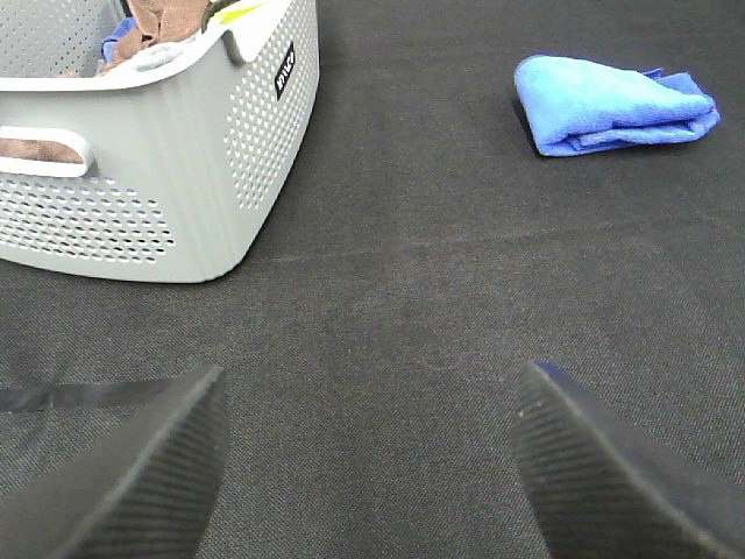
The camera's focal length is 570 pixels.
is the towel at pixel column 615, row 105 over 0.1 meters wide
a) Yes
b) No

b

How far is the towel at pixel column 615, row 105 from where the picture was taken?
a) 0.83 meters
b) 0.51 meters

b

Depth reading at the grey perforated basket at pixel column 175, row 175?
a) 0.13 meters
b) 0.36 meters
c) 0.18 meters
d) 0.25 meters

b

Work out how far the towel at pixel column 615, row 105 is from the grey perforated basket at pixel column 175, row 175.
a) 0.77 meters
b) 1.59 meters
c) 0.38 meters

c

